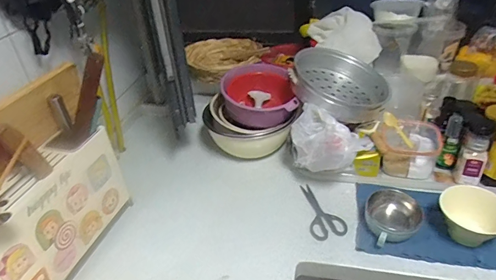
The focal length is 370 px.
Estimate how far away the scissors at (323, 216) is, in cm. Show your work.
Opposite edges: (299, 186), (346, 232)
Real size parallel to the image plane ≈ 15.4 cm
Apparent size = √((346 − 299)² + (232 − 186)²) = 66 px
Depth = focal length × real size ÷ apparent size = 370 × 15.4 ÷ 66 = 86.3 cm
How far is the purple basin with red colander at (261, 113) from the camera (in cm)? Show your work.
Opposite edges: (223, 102), (300, 102)
Real size parallel to the image plane ≈ 20.5 cm
Apparent size = 300 − 223 = 77 px
Depth = focal length × real size ÷ apparent size = 370 × 20.5 ÷ 77 = 98.5 cm
